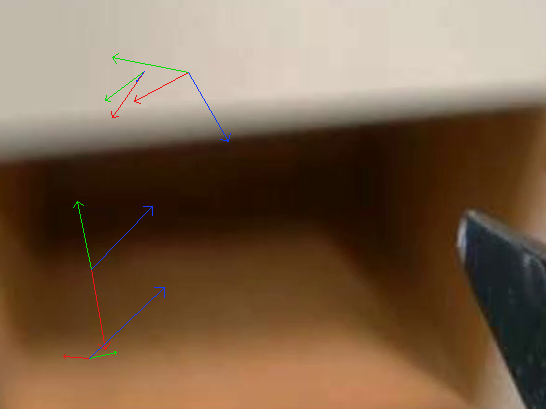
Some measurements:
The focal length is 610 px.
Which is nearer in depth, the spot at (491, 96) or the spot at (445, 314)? spot at (491, 96)
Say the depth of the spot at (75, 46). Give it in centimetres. 32.0
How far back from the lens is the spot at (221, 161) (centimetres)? 72.1
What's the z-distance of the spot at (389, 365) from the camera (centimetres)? 54.6
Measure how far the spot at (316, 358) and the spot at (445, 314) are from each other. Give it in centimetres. 11.5
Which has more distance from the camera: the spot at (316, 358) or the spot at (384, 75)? spot at (316, 358)
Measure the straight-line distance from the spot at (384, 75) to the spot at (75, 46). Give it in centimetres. 17.7
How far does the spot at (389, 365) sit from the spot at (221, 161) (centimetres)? 27.5
